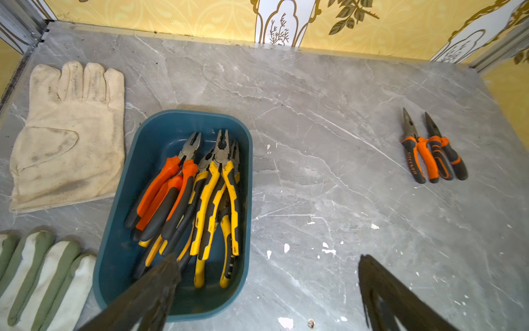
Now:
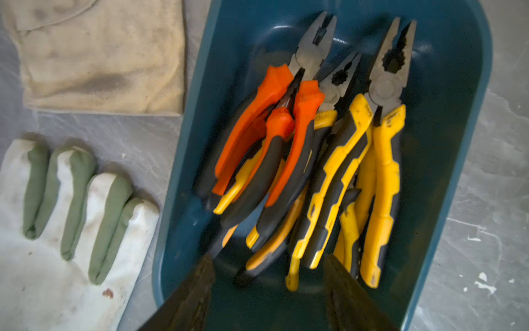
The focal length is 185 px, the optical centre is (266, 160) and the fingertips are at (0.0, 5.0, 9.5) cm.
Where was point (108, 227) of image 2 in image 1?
[58, 280]
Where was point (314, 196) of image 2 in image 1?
[197, 213]
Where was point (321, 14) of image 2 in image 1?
[193, 132]
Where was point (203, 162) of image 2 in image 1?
[130, 209]
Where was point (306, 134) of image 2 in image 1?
[187, 183]
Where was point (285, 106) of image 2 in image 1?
[177, 173]
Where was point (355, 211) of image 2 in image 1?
[228, 219]
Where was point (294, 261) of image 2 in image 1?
[198, 263]
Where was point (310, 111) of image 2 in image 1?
[189, 172]
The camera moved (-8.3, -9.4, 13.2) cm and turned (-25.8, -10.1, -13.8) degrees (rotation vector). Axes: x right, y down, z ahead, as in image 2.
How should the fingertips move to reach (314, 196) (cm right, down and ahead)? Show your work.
Same point in image 1: (197, 213)
Lens distortion: small
With the camera's turn undone = (197, 213) rotated by (25.8, 10.1, 13.8) degrees = (233, 115)
Shift in x = 233 - 314 = -81 px
Pixels from centre = 233 - 266 = -33 px
Depth = (focal length * move right - pixels from centre * move ahead) / shift = (185 * (-8.3) - (-33) * 13.2) / (-81) = (-1535.5 - (-435.6)) / (-81) = -1099.9 / (-81) = 13.6 cm
Right of the camera: about 3.6 cm
Down from the camera: about 2.5 cm
From the fingertips = (right, down, depth) - fingertips = (3.6, 2.5, 13.6) - (0.0, 5.0, 9.5) = (3.6, -2.5, 4.1) cm
Is that point where the fingertips would close? no
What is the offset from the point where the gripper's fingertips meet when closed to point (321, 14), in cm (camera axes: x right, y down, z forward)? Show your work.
Same point in image 1: (193, 132)
Lens distortion: small
With the camera's turn undone = (193, 132) rotated by (25.8, 10.1, 13.8) degrees = (239, 22)
Shift in x = 239 - 321 = -82 px
Pixels from centre = 239 - 266 = -27 px
Depth = (focal length * move right - pixels from centre * move ahead) / shift = (185 * (-8.3) - (-27) * 13.2) / (-82) = (-1535.5 - (-356.4)) / (-82) = -1179.1 / (-82) = 14.4 cm
Right of the camera: about 4.3 cm
Down from the camera: about -10.6 cm
From the fingertips = (right, down, depth) - fingertips = (4.3, -10.6, 14.4) - (0.0, 5.0, 9.5) = (4.3, -15.6, 4.9) cm
Is that point where the fingertips would close? no
